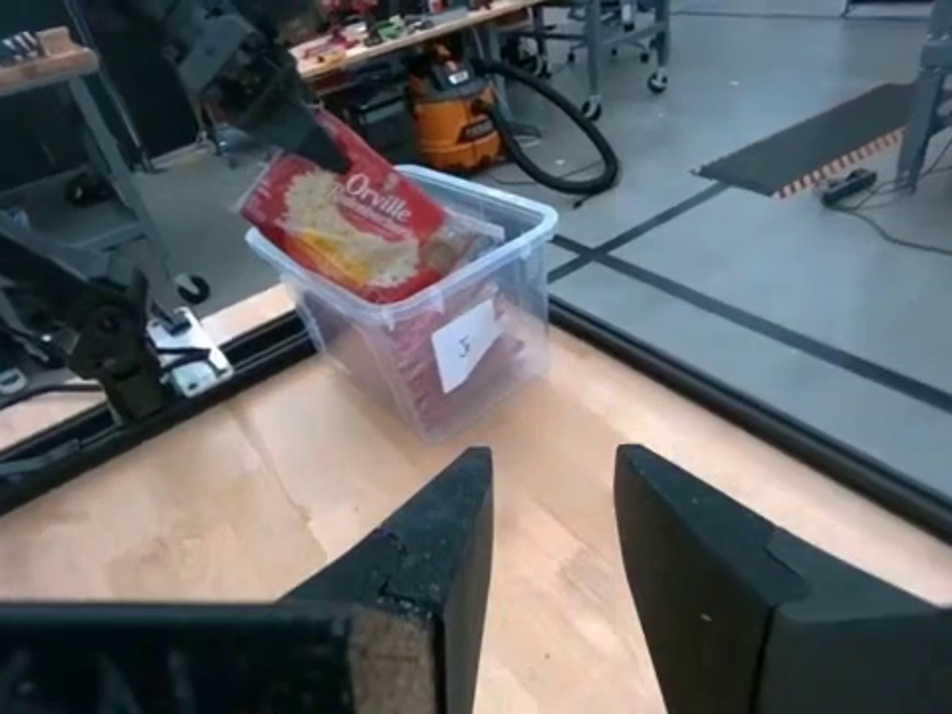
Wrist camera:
What width must the gripper clear to close on the small white label?
6.1 cm

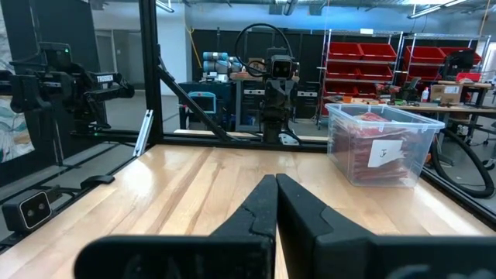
What width must the gripper clear to close on the white label?
6.6 cm

